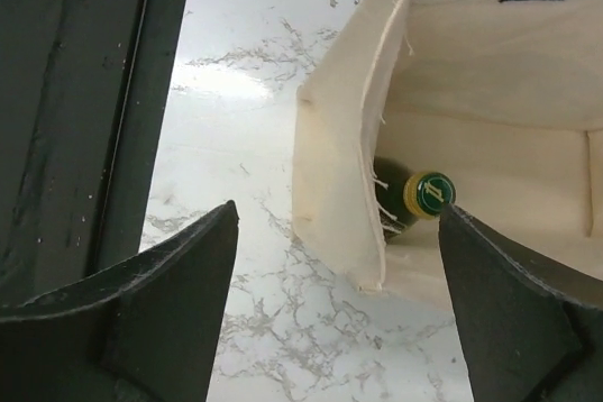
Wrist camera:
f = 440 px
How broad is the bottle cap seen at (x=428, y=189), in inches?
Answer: 1.1 in.
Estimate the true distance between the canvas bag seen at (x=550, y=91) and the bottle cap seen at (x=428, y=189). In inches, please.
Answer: 7.3 in.
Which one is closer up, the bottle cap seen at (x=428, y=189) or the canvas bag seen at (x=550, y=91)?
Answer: The bottle cap.
